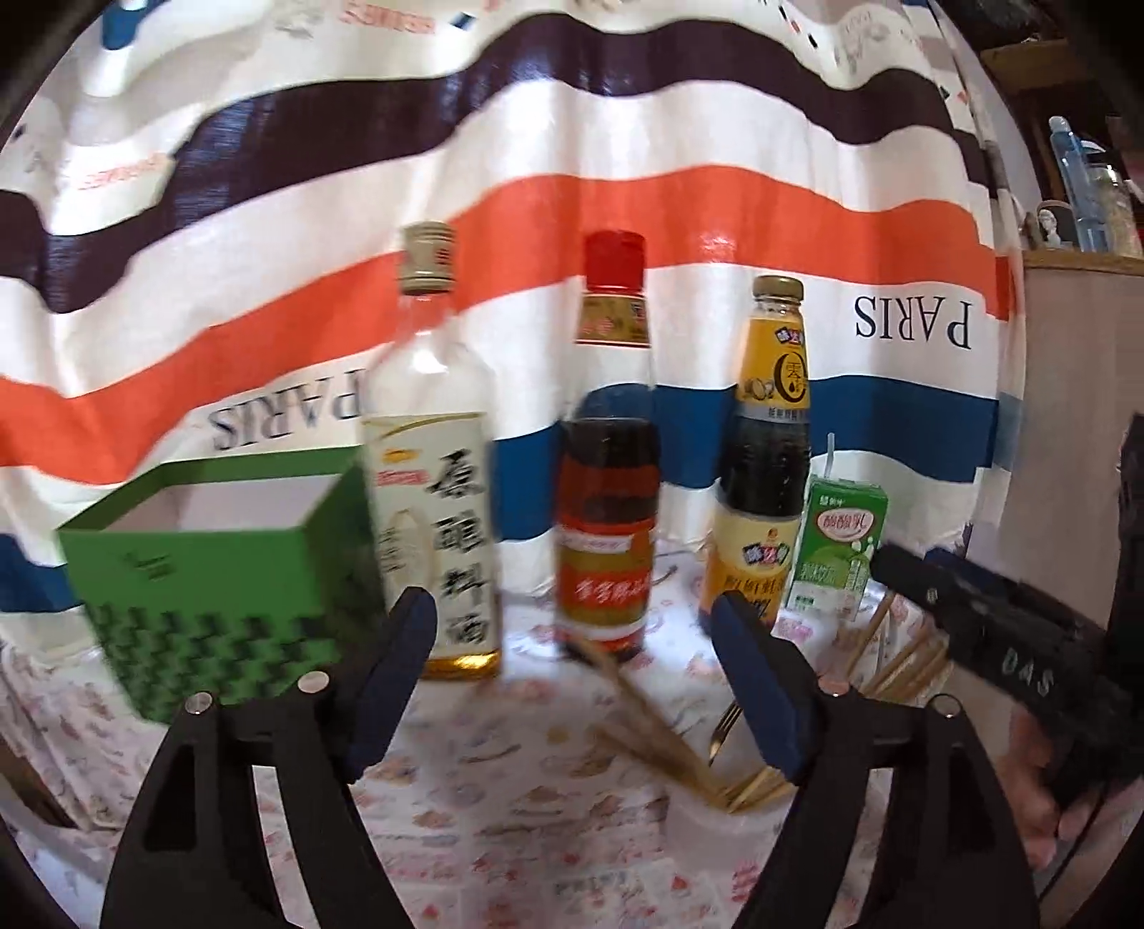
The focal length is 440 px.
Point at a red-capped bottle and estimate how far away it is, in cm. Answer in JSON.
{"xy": [608, 501], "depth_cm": 23.3}
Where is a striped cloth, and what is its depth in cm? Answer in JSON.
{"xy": [644, 215], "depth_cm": 23.9}
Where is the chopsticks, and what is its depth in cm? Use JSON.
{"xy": [644, 722], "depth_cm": 23.8}
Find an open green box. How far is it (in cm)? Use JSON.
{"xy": [215, 572], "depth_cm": 13.4}
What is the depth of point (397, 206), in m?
0.229
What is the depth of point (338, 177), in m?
0.186
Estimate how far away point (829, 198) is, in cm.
23.5
